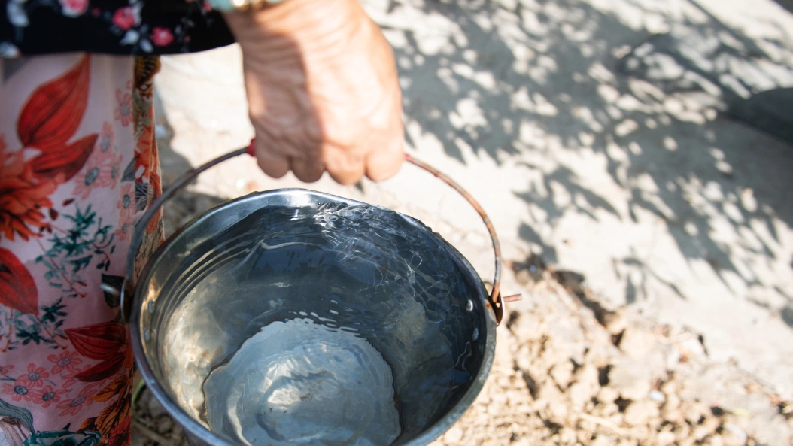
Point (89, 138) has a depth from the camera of 18.4 inches.
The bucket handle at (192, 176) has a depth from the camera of 21.9 inches.
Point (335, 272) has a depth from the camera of 27.3 inches.
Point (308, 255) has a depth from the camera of 26.9 inches.
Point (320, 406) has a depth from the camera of 27.2 inches.
